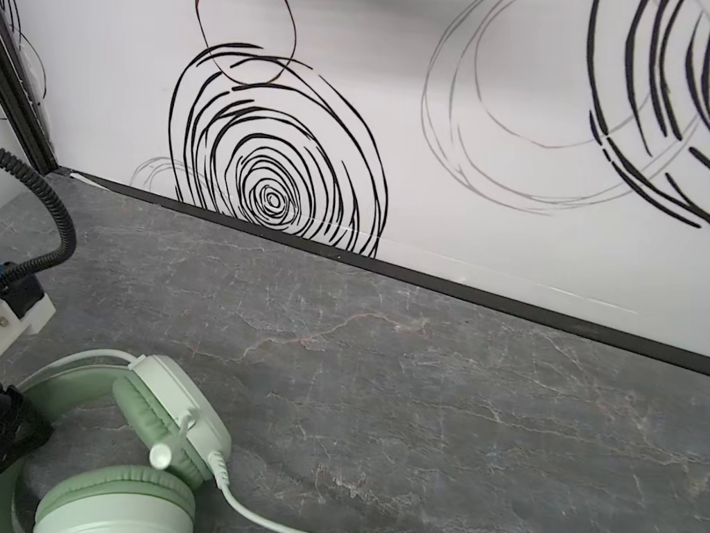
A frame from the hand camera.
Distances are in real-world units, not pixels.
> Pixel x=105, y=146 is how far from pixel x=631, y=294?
Around 690 mm, point to point.
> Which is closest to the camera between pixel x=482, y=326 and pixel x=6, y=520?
That would be pixel x=6, y=520.
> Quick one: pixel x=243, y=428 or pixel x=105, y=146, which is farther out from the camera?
That's pixel x=105, y=146.
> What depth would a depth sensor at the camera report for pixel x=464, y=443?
Maybe 393 mm.
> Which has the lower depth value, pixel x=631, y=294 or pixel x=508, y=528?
Pixel x=508, y=528 is closest.
